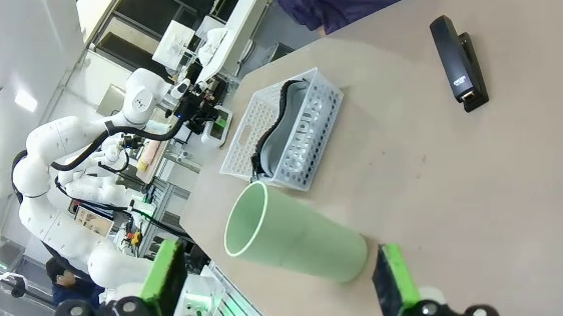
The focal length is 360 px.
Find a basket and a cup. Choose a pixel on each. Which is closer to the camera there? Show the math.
Basket: at (303, 126), depth ≈ 60.1 cm
Cup: at (298, 241), depth ≈ 36.9 cm
Compare the depths: 36.9 < 60.1
Closer: cup
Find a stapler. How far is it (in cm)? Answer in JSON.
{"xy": [458, 64], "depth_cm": 35.5}
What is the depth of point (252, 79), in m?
1.221
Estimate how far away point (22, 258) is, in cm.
465.0
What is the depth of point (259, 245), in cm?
35.4
